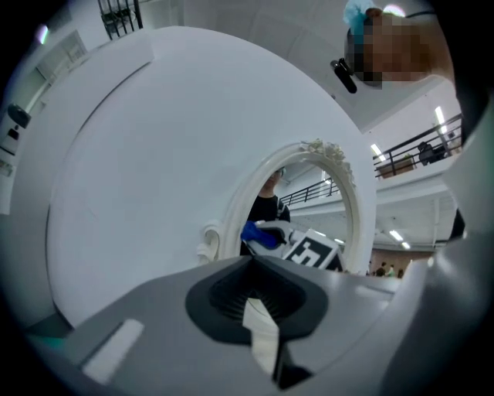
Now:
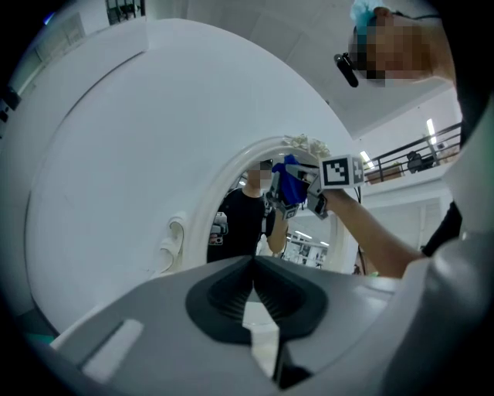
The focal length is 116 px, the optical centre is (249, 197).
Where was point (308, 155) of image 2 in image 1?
[324, 158]
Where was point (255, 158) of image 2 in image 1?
[278, 166]
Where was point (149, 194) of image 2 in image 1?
[182, 205]
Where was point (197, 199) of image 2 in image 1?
[228, 207]
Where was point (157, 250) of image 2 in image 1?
[193, 256]
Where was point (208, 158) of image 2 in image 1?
[234, 169]
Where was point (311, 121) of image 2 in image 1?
[323, 123]
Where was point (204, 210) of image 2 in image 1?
[236, 218]
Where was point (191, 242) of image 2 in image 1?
[225, 247]
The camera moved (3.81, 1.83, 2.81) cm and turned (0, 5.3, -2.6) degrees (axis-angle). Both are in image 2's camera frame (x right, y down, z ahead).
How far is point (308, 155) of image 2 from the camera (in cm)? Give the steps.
Same point in image 1: (324, 158)
Lens distortion: too large to triangulate
Estimated depth ≈ 37.5 cm
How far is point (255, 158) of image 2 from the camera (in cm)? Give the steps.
Same point in image 1: (278, 166)
Lens distortion: small
With the camera's turn undone = (278, 166) rotated by (0, -5.3, 2.6) degrees = (268, 168)
Parallax in x = 268 - 255 = 13 px
Pixels from centre = 268 - 249 = 19 px
Depth = (focal length · move right - pixels from centre · move ahead) / parallax = (116 · 3.81 - 19 · 2.81) / 13 = (441.96 - 53.39) / 13 = 388.57 / 13 = 29.9 cm
